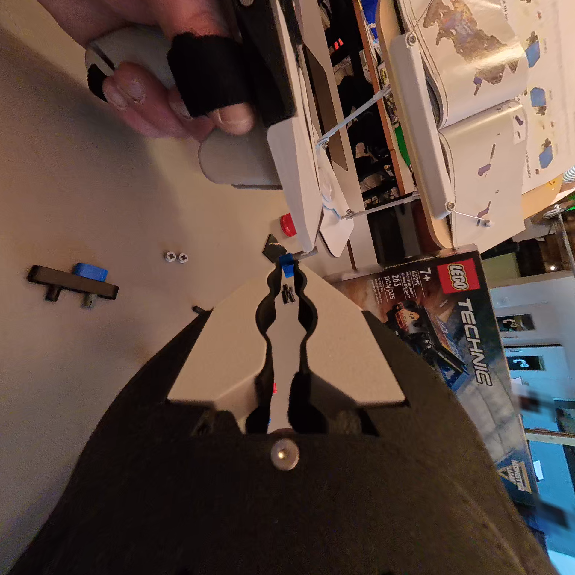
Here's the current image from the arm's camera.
How far is it from the small blue connector at [286, 269] over to the surface at [437, 171], in m?
0.280
Depth to the table at [93, 202], please. (Unit: m)
0.155
how far between the table at [93, 202] and the surface at [147, 91]
(Unit: m)
0.076
The surface at [437, 171] or the small blue connector at [286, 269]: which one is farther away from the camera?
surface at [437, 171]
The grey pin at [306, 254] — depth, in m?
0.151
